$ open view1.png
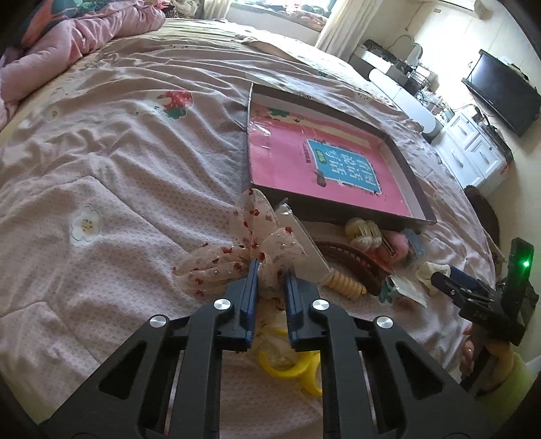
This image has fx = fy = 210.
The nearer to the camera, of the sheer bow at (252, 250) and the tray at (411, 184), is the sheer bow.
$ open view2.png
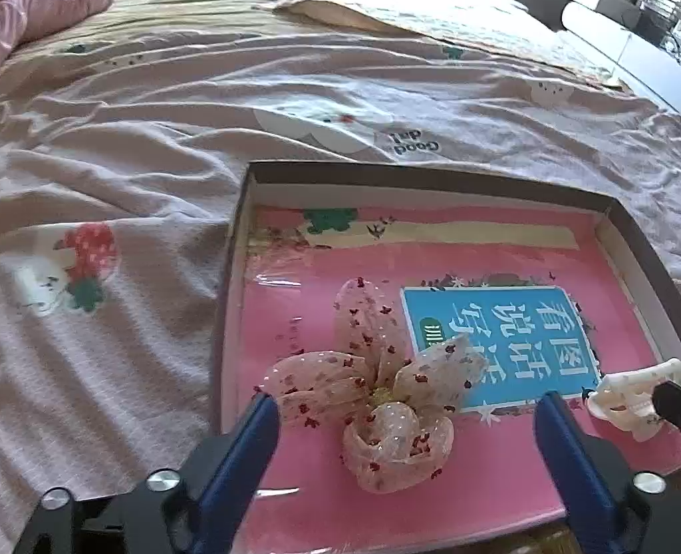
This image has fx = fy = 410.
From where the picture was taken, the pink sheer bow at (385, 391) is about 17.7 cm away.
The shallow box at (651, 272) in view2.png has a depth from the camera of 25.4 cm.
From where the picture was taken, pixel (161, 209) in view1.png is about 15.6 cm away.
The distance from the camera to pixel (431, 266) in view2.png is 26.3 cm.
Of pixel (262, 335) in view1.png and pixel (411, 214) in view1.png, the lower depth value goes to pixel (262, 335) in view1.png.
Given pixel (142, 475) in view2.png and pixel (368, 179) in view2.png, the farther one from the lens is pixel (368, 179) in view2.png.
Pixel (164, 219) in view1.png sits 15.2 cm from the camera.
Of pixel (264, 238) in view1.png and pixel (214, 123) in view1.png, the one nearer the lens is pixel (264, 238) in view1.png.
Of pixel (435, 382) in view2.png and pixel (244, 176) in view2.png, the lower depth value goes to pixel (435, 382) in view2.png.
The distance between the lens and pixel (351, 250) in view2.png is 26.5 cm.
